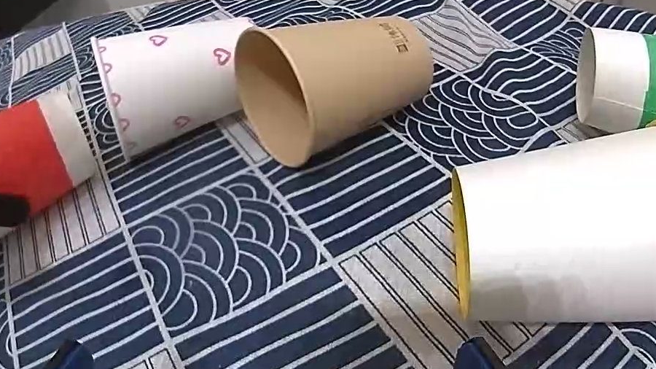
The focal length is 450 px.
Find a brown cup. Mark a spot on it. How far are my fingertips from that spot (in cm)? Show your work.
Where the fingertips would meet: at (271, 342), depth ≈ 12.9 cm
Brown cup: at (315, 83), depth ≈ 17.9 cm
Ahead = object depth − fingertip depth = 17.9 − 12.9 = 5.0 cm
Right of the fingertips ≈ 1.9 cm
Down from the fingertips ≈ -9.2 cm
Straight-line distance = √(ahead² + right² + down²) = √(5.0² + 1.9² + (-9.2)²) = 10.6 cm
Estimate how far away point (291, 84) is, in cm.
24.1
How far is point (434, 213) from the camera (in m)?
0.190
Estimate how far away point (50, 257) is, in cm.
21.8
